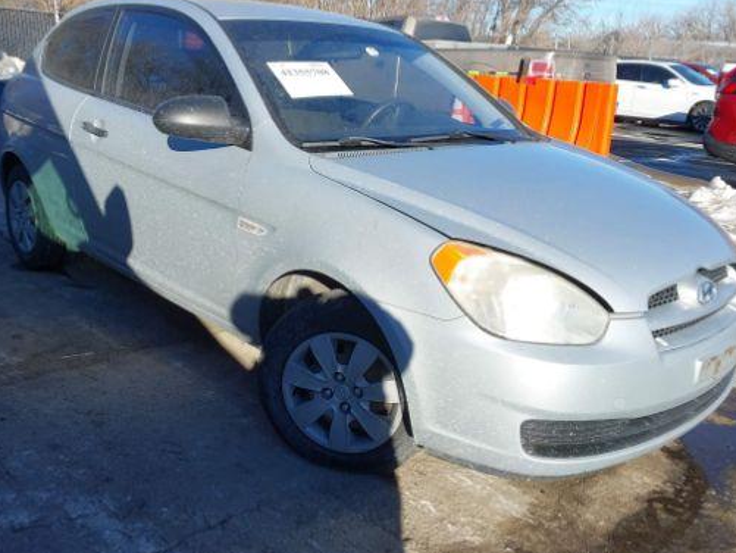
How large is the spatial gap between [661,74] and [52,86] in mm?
16221

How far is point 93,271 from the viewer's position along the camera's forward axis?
4.97 metres

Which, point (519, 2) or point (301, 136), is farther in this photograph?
point (519, 2)

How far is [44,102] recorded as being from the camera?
4.36 metres

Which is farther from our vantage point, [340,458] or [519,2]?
[519,2]

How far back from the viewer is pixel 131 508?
2.62 metres

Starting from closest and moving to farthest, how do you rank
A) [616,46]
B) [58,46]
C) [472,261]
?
[472,261], [58,46], [616,46]

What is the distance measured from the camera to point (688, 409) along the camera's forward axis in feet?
9.02

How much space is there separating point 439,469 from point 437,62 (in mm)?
2210

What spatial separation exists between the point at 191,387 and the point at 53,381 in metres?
0.62

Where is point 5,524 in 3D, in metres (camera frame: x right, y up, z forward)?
(-1.18, -0.80, 2.48)

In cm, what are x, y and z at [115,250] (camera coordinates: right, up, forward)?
(-129, 13, 392)

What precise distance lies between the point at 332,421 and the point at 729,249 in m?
1.68

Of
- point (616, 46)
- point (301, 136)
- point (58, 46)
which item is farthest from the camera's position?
point (616, 46)

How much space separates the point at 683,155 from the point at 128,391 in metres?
12.1

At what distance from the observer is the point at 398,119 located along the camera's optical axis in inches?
136

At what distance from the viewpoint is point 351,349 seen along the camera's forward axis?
2.76 m

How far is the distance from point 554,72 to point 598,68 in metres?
1.03

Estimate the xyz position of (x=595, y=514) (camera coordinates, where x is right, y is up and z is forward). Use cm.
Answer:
(83, -86, 286)

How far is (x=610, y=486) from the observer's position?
304 centimetres

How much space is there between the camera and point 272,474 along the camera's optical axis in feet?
9.47

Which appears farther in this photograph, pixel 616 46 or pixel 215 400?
pixel 616 46

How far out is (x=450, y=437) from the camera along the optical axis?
2521 mm
